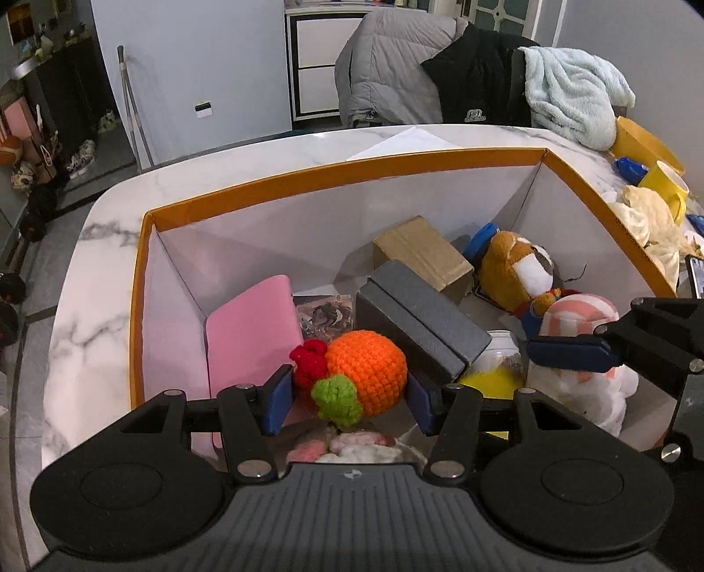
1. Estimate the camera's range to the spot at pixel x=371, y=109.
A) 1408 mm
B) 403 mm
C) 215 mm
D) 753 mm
D
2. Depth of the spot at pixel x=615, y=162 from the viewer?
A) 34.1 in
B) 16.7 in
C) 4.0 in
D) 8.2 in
B
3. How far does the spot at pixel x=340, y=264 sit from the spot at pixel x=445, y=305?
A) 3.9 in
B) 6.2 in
A
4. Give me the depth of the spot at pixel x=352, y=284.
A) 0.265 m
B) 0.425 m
A
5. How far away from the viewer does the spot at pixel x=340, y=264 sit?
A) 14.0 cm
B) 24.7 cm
B
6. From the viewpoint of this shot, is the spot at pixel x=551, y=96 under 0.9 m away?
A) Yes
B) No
A
